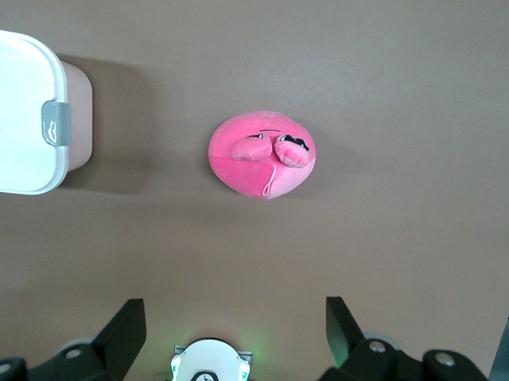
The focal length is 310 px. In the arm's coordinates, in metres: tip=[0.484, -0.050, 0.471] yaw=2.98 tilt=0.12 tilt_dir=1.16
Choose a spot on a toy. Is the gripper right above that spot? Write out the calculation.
Toy: pixel (262, 152)
Going straight down, the gripper lands at: (253, 180)
Error right in the image ≈ 0.015 m
Error up in the image ≈ 0.050 m
Image right, in the arm's axes = (cos(yaw), sin(yaw)) = (cos(2.98), sin(2.98)) = (-0.987, 0.161)
Image up, in the arm's axes = (-sin(yaw), cos(yaw)) = (-0.161, -0.987)
Move = error right × image right + error up × image up = 0.015 × (-0.987, 0.161) + 0.050 × (-0.161, -0.987) = (-0.023, -0.047) m
Target = tip + move = (0.484, -0.050) + (-0.023, -0.047) = (0.461, -0.097) m
Length of the move = √((-0.023)² + (-0.047)²) = 0.052 m
Lined up (within 0.02 m)? 0.052 ≥ 0.02, so no
